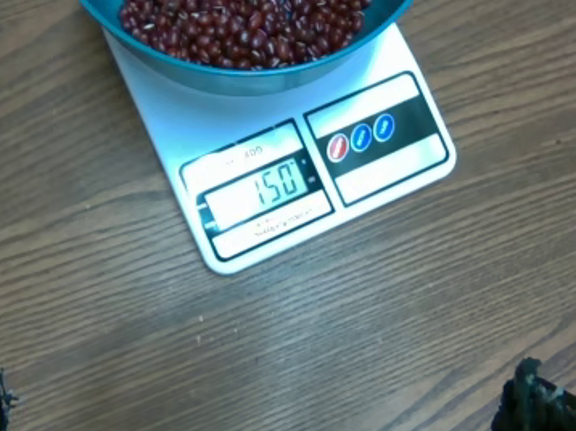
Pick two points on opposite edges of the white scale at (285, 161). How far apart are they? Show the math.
Actual size ≈ 15.2 cm
Opposite edges: (161, 160), (409, 49)
Size in pixels = √((409 - 161)² + (160 - 49)²) = 272 px
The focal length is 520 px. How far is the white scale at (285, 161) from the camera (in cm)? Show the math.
Depth = focal length · actual size / size in pixels = 520 · 15.2 / 272 = 29.1 cm
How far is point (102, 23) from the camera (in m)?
0.20
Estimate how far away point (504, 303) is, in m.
0.29
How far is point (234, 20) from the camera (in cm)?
25.9
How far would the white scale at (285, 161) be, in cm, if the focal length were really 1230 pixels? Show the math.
Depth = focal length · actual size / size in pixels = 1230 · 15.2 / 272 = 68.7 cm
